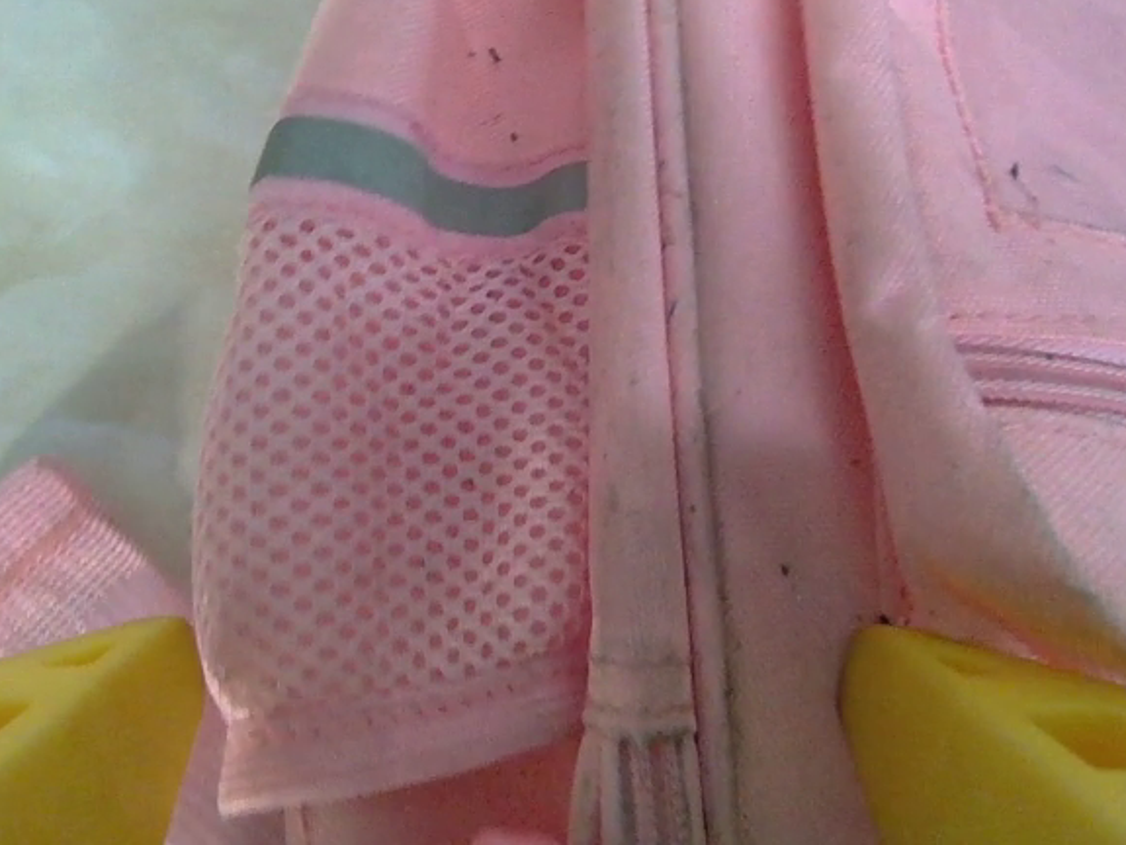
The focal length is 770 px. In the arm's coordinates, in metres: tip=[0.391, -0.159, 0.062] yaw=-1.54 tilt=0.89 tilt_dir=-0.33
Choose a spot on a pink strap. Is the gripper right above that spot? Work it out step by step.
Pink strap: at (22, 562)
Going straight down, the gripper lands at: (523, 662)
Gap right in the picture ≈ -0.063 m
Gap up in the picture ≈ 0.013 m
Picture right, in the arm's axes = (cos(yaw), sin(yaw)) = (cos(-1.54), sin(-1.54)) = (0.031, -1.000)
Picture up, in the arm's axes = (-sin(yaw), cos(yaw)) = (1.000, 0.031)
Move = gap right * picture right + gap up * picture up = -0.063 * (0.031, -1.000) + 0.013 * (1.000, 0.031) = (0.011, 0.063) m
Target = tip + move = (0.391, -0.159) + (0.011, 0.063) = (0.402, -0.096) m
Distance to move = sqrt(0.011^2 + 0.063^2) = 0.064 m
Lined up (within 0.02 m)? 0.064 >= 0.02, so no
